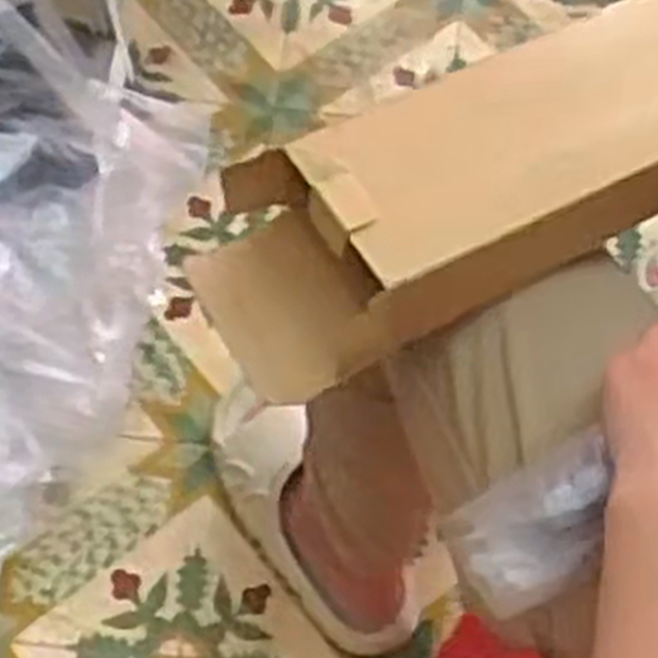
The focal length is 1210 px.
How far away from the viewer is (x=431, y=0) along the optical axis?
1.394m

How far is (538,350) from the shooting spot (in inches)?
24.79

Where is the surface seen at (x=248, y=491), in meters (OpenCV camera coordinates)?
(-0.071, 0.145, 1.094)

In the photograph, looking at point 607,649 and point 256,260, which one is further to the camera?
point 256,260

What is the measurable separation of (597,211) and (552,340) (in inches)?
3.09

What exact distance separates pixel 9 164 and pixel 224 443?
315 millimetres

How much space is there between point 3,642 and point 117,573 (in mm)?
112

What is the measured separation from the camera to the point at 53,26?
1.032m

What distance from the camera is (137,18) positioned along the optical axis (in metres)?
1.347

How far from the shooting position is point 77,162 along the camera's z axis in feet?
3.548

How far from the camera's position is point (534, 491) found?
0.522m

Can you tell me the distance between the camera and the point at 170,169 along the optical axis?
45.50 inches

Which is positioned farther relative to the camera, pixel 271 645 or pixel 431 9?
pixel 431 9

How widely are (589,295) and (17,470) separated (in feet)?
1.705

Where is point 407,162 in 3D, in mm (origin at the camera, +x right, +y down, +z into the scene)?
(39, -82, 587)

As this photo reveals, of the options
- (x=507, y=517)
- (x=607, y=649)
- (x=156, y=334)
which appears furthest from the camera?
(x=156, y=334)

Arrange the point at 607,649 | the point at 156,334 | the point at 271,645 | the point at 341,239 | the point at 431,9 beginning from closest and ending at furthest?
the point at 607,649 < the point at 341,239 < the point at 271,645 < the point at 156,334 < the point at 431,9

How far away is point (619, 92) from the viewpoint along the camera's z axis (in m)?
0.614

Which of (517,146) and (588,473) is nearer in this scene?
(588,473)

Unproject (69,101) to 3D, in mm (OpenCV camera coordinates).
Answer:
(-225, -199, 1066)

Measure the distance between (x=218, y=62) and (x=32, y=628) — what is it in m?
0.618

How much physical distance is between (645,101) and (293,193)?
18.9 cm

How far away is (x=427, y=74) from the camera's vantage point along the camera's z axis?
4.300 feet
